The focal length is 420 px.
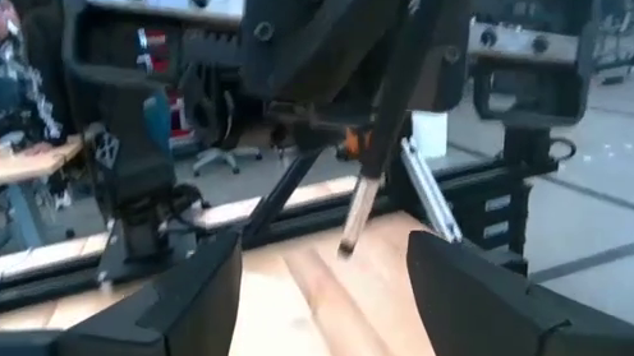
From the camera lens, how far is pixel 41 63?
1660 mm

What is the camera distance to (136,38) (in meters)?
0.142

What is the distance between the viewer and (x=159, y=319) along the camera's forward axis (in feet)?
0.199

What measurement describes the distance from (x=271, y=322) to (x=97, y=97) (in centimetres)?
30.1

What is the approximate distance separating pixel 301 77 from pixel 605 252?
2174 mm

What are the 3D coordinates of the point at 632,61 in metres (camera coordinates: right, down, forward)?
(3.162, -1.171, 4.347)

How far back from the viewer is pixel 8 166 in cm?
156.9

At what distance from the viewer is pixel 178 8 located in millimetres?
131

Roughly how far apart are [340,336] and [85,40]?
12.78 inches

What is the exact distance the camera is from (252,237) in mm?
552

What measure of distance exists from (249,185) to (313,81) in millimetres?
2977

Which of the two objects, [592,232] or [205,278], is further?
[592,232]

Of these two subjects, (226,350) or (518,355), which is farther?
(226,350)

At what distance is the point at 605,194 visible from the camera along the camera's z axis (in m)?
2.357

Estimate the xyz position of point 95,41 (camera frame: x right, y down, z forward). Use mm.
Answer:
(-76, -47, 137)

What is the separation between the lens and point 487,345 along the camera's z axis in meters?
0.073

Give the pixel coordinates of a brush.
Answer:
[359,209]

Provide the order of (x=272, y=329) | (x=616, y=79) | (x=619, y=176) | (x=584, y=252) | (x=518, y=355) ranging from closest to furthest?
(x=518, y=355)
(x=272, y=329)
(x=584, y=252)
(x=619, y=176)
(x=616, y=79)
